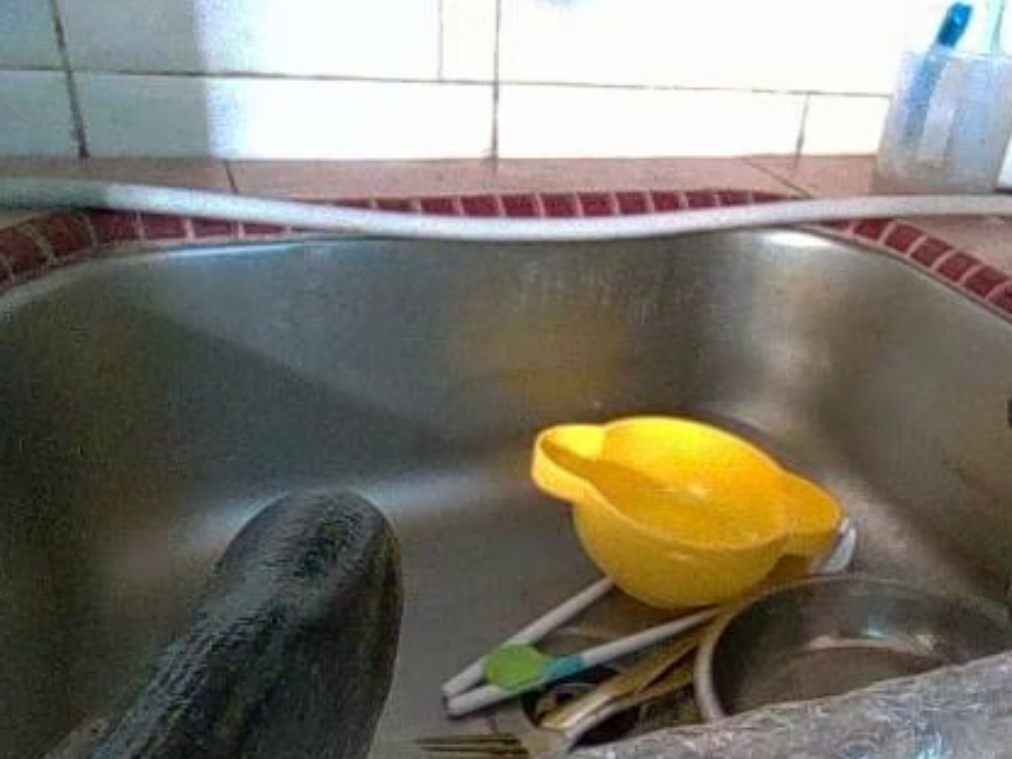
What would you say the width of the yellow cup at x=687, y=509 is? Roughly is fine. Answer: around 12cm
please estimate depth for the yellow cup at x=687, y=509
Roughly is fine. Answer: around 47cm
